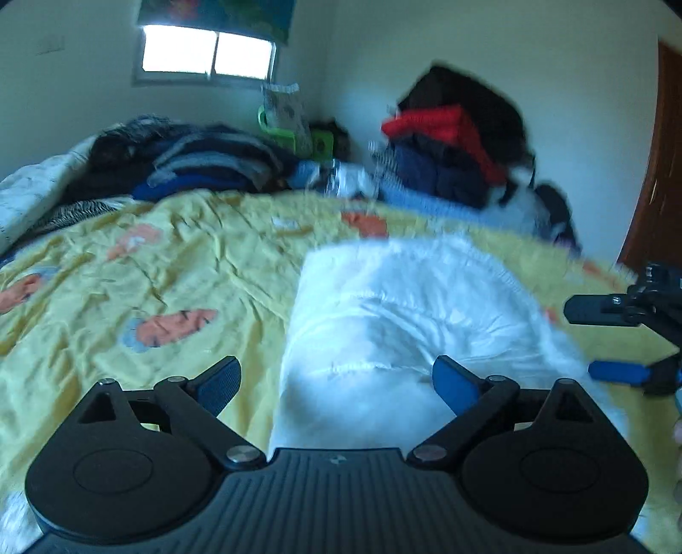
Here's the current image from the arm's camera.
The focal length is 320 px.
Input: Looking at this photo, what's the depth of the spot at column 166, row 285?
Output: Around 0.32 meters
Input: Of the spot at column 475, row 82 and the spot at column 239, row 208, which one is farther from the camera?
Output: The spot at column 475, row 82
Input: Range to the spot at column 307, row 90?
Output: Around 2.34 meters
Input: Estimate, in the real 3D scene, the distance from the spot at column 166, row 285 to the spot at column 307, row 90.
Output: Around 2.61 meters
